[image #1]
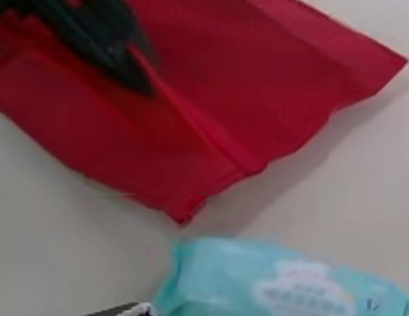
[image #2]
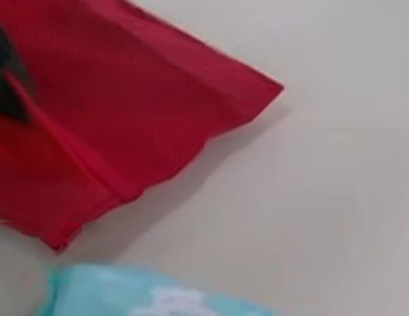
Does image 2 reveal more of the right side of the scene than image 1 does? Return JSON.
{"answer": "yes"}
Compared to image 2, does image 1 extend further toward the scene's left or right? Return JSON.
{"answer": "left"}
